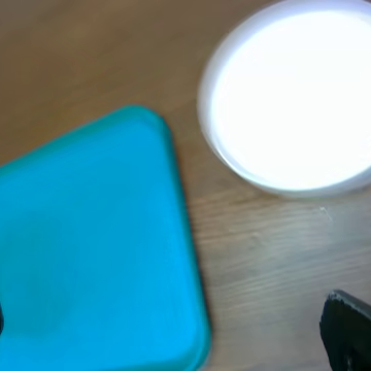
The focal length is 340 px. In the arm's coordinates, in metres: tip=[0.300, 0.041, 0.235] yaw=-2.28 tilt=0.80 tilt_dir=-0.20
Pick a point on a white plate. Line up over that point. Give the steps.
White plate: pixel (312, 98)
Where the gripper would land: (277, 281)
Error right in the image ≈ 0.047 m
Error up in the image ≈ 0.169 m
Image right, in the arm's axes = (cos(yaw), sin(yaw)) = (cos(-2.28), sin(-2.28)) = (-0.651, -0.759)
Image up, in the arm's axes = (-sin(yaw), cos(yaw)) = (0.759, -0.651)
Move = error right × image right + error up × image up = 0.047 × (-0.651, -0.759) + 0.169 × (0.759, -0.651) = (0.098, -0.146) m
Target = tip + move = (0.300, 0.041) + (0.098, -0.146) = (0.398, -0.105) m
Distance to move = √(0.098² + (-0.146)²) = 0.176 m
Lined up to begin with (within 0.02 m)? 0.176 ≥ 0.02, so no
